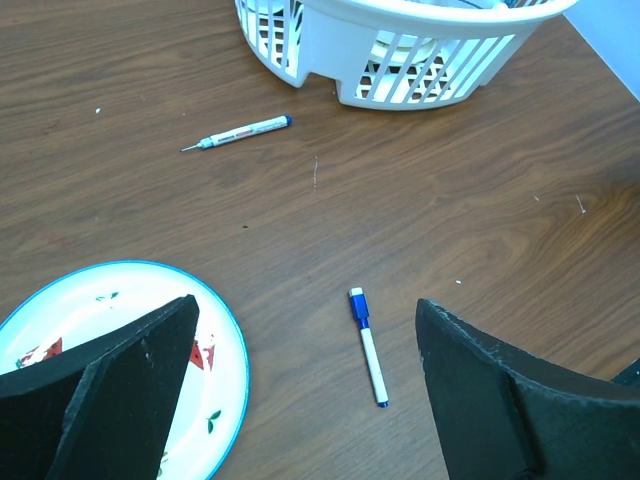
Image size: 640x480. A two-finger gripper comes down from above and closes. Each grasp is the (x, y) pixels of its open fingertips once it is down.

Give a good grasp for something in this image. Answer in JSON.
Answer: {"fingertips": [[344, 355], [393, 350]]}

